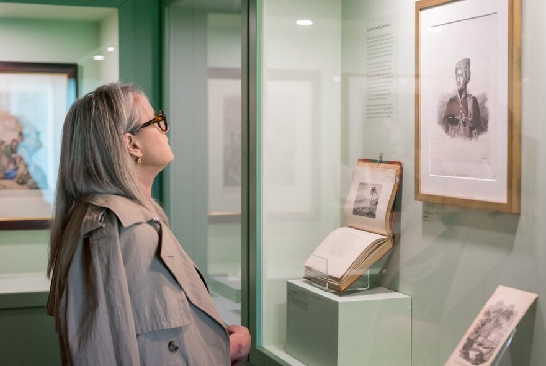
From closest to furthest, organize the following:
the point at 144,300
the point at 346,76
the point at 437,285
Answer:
the point at 144,300
the point at 437,285
the point at 346,76

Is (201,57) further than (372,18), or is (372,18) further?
(201,57)

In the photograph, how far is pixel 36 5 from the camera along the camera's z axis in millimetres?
3408

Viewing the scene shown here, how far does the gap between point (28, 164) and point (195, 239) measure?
88 centimetres

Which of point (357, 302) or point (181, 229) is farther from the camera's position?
point (181, 229)

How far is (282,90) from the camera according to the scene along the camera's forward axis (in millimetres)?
2672

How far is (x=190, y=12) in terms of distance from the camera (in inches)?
138

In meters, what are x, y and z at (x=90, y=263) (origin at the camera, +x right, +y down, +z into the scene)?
(-0.42, 0.18, 1.65)

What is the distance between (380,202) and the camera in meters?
2.21

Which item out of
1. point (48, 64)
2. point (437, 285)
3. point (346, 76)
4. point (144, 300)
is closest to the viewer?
point (144, 300)

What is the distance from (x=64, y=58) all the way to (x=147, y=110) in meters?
1.75

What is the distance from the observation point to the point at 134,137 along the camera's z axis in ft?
6.24

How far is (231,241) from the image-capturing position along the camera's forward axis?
3.09 meters

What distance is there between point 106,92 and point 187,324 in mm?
643

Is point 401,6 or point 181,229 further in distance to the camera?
point 181,229

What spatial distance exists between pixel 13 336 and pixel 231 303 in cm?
114

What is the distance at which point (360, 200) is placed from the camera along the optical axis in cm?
231

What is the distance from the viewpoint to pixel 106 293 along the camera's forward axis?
63.7 inches

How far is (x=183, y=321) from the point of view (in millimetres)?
1679

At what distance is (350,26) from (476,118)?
71 centimetres

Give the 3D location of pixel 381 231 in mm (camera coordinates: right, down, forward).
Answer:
(331, 147, 2207)

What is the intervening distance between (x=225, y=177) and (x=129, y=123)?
51.2 inches

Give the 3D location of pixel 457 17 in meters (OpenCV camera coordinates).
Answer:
(0.47, -0.42, 1.84)
